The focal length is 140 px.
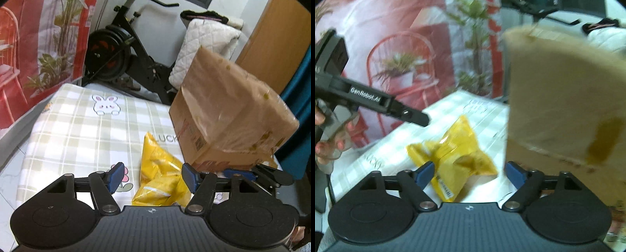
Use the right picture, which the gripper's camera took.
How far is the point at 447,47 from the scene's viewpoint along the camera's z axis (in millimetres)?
766

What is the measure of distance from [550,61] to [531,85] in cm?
3.3

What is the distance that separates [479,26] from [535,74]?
89.3 cm

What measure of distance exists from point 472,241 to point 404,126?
0.415 meters

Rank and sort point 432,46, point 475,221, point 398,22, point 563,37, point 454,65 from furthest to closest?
1. point 454,65
2. point 432,46
3. point 398,22
4. point 563,37
5. point 475,221

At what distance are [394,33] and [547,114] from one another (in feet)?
2.735

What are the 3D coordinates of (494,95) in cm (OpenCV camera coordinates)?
(19.7, -25.8, 111.0)

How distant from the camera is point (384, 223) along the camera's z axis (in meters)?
0.039

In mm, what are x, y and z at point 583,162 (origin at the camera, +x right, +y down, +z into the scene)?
(124, 37, 119)

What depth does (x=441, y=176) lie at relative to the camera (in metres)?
0.195

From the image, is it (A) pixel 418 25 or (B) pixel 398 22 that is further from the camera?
(A) pixel 418 25

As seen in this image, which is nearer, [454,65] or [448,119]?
[448,119]

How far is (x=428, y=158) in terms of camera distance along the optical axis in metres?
0.210

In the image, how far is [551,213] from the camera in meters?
0.045

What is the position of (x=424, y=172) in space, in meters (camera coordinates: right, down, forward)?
(-0.034, 0.034, 0.103)

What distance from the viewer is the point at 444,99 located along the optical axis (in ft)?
1.674

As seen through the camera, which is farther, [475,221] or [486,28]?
[486,28]

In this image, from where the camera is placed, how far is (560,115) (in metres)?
0.116

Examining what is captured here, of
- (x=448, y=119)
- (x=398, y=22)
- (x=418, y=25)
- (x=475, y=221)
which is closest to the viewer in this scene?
(x=475, y=221)

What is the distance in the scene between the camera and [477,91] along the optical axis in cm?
102.9

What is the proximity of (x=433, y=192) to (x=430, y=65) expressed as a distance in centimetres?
76.3

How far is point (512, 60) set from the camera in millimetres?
122

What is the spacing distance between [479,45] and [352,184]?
97.6cm
